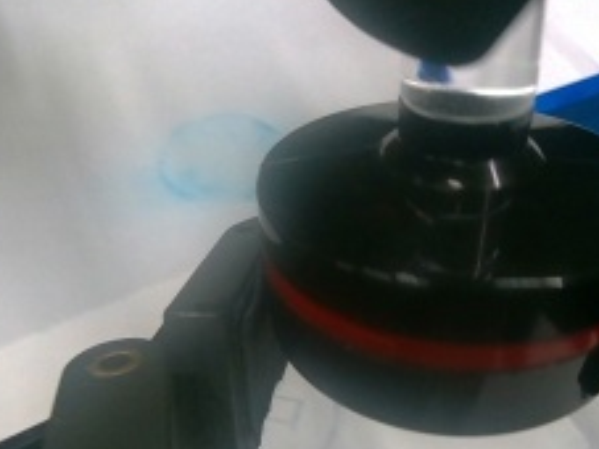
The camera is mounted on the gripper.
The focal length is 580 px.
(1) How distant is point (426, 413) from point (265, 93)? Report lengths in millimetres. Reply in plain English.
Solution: Close to 185 millimeters.
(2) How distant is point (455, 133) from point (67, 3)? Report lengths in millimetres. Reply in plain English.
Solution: Close to 256 millimeters.
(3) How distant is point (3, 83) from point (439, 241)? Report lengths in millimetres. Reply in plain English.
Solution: Close to 227 millimeters.
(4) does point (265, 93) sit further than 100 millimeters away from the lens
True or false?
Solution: True
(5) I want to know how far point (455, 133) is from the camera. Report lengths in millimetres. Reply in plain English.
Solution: I'd estimate 72 millimeters.
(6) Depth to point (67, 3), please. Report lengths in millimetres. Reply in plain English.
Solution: The camera is 279 millimeters from point (67, 3).
